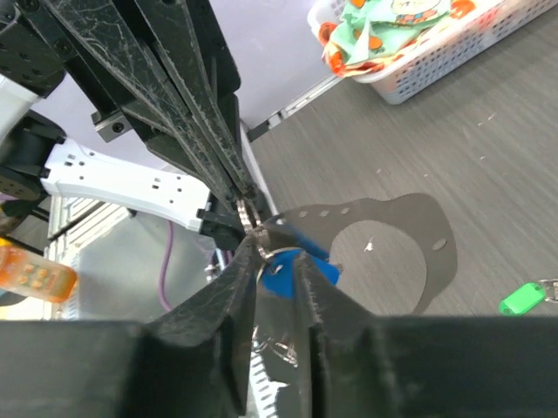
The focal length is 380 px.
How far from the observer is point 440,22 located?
1.766ft

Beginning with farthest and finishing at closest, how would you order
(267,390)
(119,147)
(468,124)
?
(119,147)
(468,124)
(267,390)

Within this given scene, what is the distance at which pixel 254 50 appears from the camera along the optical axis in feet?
2.295

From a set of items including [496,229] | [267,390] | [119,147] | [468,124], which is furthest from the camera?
[119,147]

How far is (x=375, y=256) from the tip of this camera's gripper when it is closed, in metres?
0.383

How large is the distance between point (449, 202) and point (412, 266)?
0.098 meters

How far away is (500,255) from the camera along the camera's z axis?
431mm

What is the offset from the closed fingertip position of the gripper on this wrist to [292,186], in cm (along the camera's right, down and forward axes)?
(2.5, -5.7, 48.4)

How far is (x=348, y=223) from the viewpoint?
0.557 meters

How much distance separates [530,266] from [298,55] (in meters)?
0.541

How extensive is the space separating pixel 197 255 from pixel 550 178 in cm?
53.1

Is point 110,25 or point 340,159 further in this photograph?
point 340,159

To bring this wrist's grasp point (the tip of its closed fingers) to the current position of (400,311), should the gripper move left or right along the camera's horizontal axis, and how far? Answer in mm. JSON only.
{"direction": "right", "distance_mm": 151}

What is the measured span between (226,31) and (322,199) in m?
0.343

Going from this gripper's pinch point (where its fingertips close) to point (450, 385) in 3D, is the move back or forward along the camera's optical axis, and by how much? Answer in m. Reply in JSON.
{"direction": "back", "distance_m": 0.112}

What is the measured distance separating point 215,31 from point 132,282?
0.632 meters

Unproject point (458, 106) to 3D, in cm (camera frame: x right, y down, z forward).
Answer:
(26.1, -14.9, 54.8)

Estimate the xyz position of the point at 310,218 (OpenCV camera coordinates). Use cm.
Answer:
(4.9, 1.4, 57.9)

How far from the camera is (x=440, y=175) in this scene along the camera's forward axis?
512 mm

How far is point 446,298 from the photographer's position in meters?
0.439

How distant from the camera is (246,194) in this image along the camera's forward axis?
14.3 cm

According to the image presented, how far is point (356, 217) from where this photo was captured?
1.799 feet

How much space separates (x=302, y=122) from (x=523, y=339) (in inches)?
26.77

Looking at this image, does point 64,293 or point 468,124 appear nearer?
point 468,124

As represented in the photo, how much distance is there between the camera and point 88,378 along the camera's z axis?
37 mm

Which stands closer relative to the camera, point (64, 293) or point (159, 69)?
point (159, 69)

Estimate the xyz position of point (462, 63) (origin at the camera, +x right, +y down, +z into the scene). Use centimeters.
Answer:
(27.9, -22.2, 57.1)
